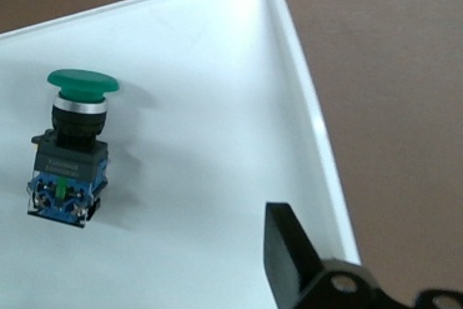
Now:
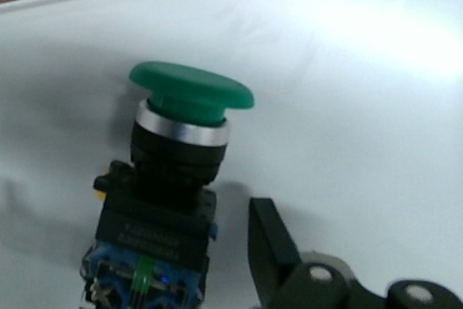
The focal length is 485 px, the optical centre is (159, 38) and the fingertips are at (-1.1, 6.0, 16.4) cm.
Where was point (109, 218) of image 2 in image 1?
[40, 158]
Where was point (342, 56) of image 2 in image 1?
[174, 58]
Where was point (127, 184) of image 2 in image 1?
[51, 139]
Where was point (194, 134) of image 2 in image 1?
[84, 108]
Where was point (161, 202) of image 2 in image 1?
[68, 147]
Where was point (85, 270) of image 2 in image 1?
[29, 188]
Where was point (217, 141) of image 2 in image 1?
[99, 111]
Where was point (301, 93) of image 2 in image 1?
[152, 80]
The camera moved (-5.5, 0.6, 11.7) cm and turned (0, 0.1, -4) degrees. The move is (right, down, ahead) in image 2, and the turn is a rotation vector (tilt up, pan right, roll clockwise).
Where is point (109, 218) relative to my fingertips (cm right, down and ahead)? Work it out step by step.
Same point in image 1: (40, 158)
Lens distortion: small
Corrected for the turn = (40, 158) rotated by (0, -0.1, 4) degrees = (31, 149)
Parallax in x = 31 - 109 = -78 px
Pixels from centre = 31 - 159 = -128 px
Depth = (focal length · move right - pixels from centre · move ahead) / parallax = (485 · (-5.5) - (-128) · 11.7) / (-78) = (-2667.5 - (-1497.6)) / (-78) = -1169.9 / (-78) = 15.0 cm
Right of the camera = (x - centre x) · depth / focal length = (109 - 159) · 15.0 / 485 = -1.5 cm
Down from the camera = (y - centre y) · depth / focal length = (218 - 38) · 15.0 / 485 = 5.6 cm
Offset = (right, down, depth) - fingertips = (-1.5, 5.6, 15.0) - (-1.1, 6.0, 16.4) = (-0.4, -0.4, -1.4) cm
Between the fingers? yes
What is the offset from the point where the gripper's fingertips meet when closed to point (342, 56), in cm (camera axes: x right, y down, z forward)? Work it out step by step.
Same point in image 1: (174, 58)
Lens distortion: small
Corrected for the turn = (174, 58) rotated by (0, -0.1, 4) degrees = (172, 59)
Parallax in x = 172 - 342 = -170 px
Pixels from centre = 172 - 159 = 13 px
Depth = (focal length · move right - pixels from centre · move ahead) / parallax = (485 · (-5.5) - 13 · 11.7) / (-170) = (-2667.5 - 152.1) / (-170) = -2819.6 / (-170) = 16.6 cm
Right of the camera = (x - centre x) · depth / focal length = (342 - 159) · 16.6 / 485 = 6.3 cm
Down from the camera = (y - centre y) · depth / focal length = (56 - 38) · 16.6 / 485 = 0.6 cm
Offset = (right, down, depth) - fingertips = (6.3, 0.6, 16.6) - (-1.1, 6.0, 16.4) = (7.4, -5.4, 0.2) cm
Between the fingers? no
